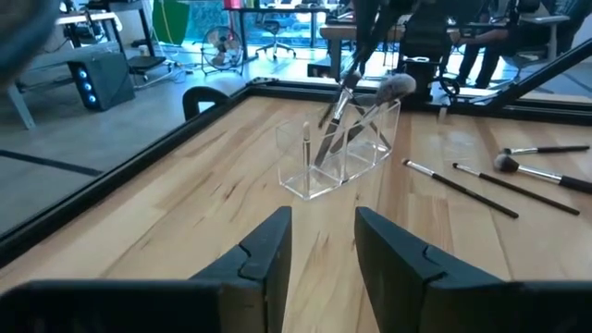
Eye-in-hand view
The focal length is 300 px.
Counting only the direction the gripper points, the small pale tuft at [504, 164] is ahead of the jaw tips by 28 cm.
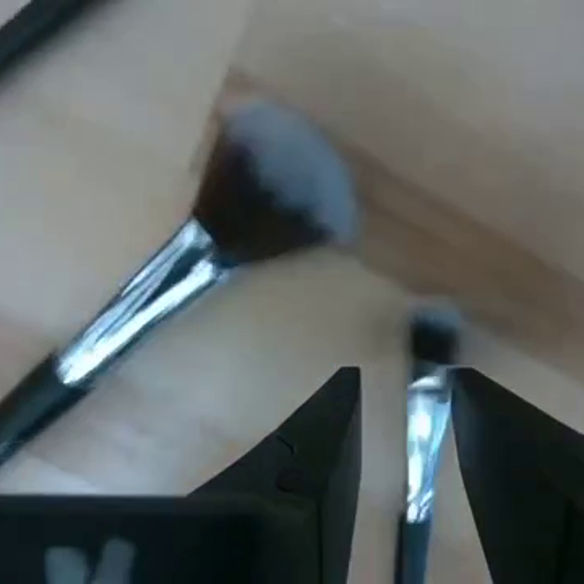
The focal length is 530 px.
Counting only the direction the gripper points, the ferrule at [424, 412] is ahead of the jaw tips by 1 cm.
